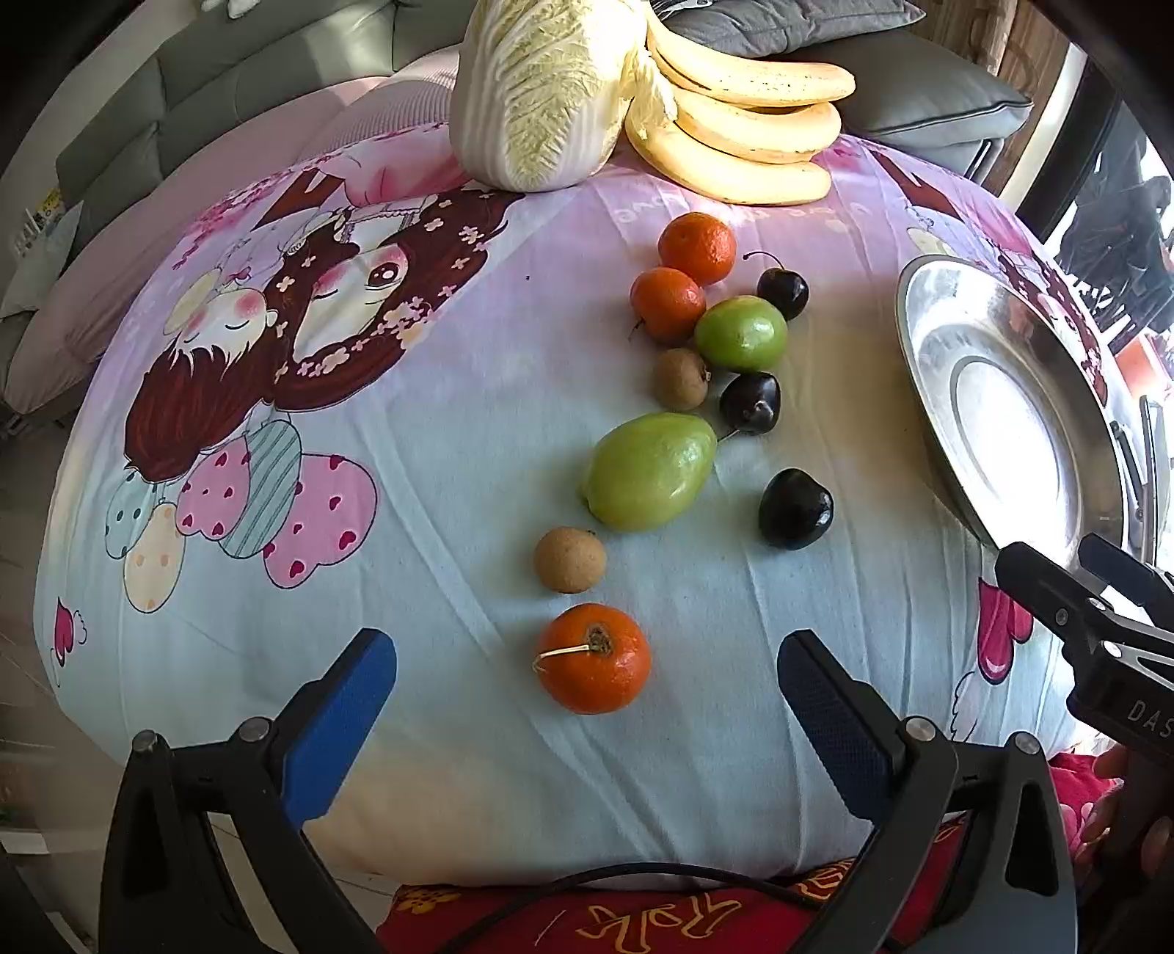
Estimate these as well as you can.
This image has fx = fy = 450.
The z-distance from the camera to the dark cherry seen at x=797, y=511 is 0.152 meters.
Measured along its longest side, the pale green fruit seen at x=650, y=468 is about 0.052 meters.
The physical width of the pale green fruit seen at x=650, y=468 comes out to 0.037 meters.
In the real scene, the pale green fruit seen at x=650, y=468 and the round green fruit seen at x=739, y=336 are separated by 0.071 meters, point to point.
The depth of the pale green fruit seen at x=650, y=468 is 0.148 meters.
